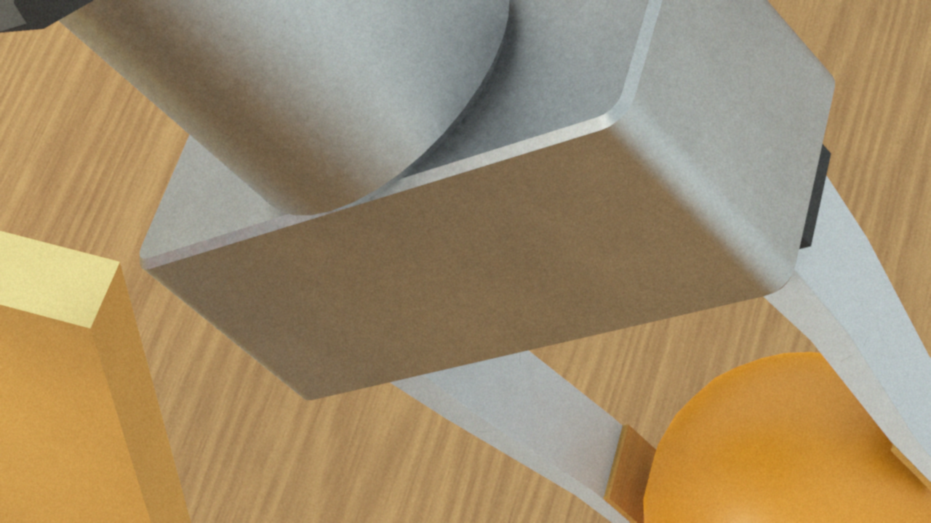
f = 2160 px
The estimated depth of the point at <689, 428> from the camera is 0.50 m.
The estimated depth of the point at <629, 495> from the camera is 0.52 m.
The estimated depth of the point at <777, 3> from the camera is 1.87 m.
